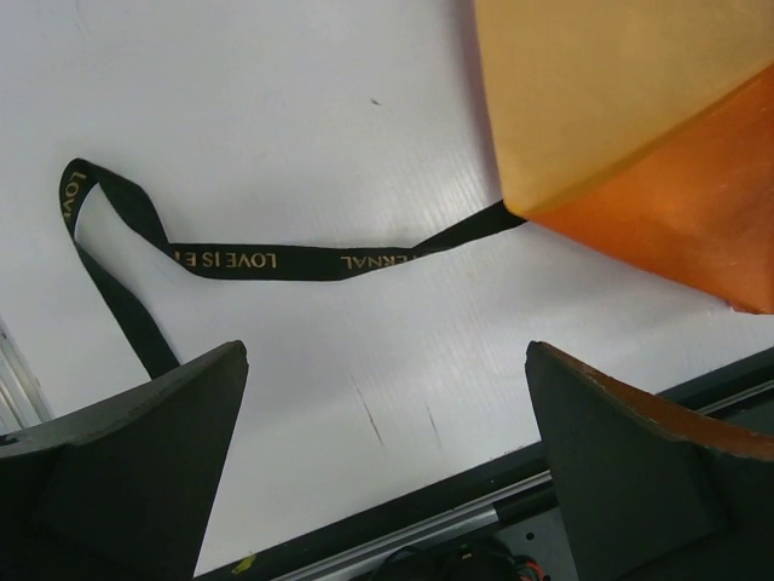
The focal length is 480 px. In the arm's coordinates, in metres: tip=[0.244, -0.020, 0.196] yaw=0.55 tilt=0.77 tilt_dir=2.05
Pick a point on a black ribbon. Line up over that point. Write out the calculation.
Black ribbon: at (211, 260)
Where the gripper would land: (369, 293)
Gap right in the picture ≈ -0.107 m
Gap up in the picture ≈ 0.023 m
Picture right, in the arm's axes = (cos(yaw), sin(yaw)) = (cos(0.55), sin(0.55)) = (0.853, 0.523)
Picture up, in the arm's axes = (-sin(yaw), cos(yaw)) = (-0.523, 0.853)
Move = gap right · picture right + gap up · picture up = -0.107 · (0.853, 0.523) + 0.023 · (-0.523, 0.853) = (-0.103, -0.036) m
Target = tip + move = (0.244, -0.020) + (-0.103, -0.036) = (0.141, -0.056) m
Distance to move = √((-0.103)² + (-0.036)²) = 0.109 m
Already lined up (within 0.02 m)? 0.109 ≥ 0.02, so no
